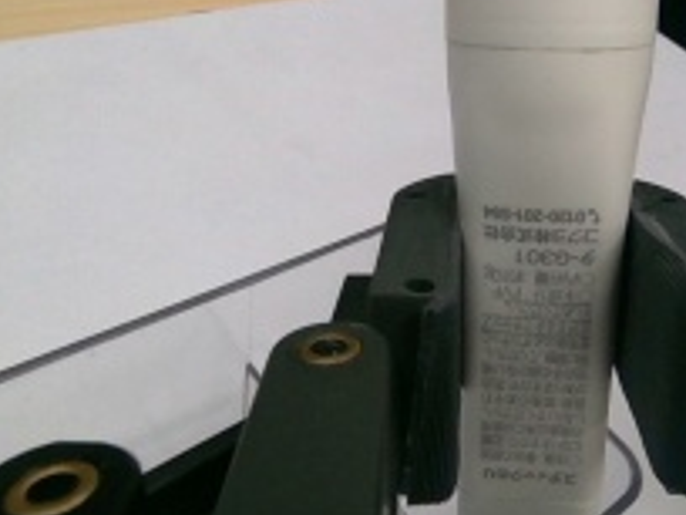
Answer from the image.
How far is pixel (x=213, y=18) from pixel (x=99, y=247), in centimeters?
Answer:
16.1 cm
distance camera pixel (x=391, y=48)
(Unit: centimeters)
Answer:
37.7 cm
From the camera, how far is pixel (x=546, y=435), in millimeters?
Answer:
99 mm
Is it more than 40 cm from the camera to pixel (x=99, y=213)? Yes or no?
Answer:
no
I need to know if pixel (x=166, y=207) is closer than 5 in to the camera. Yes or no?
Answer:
no
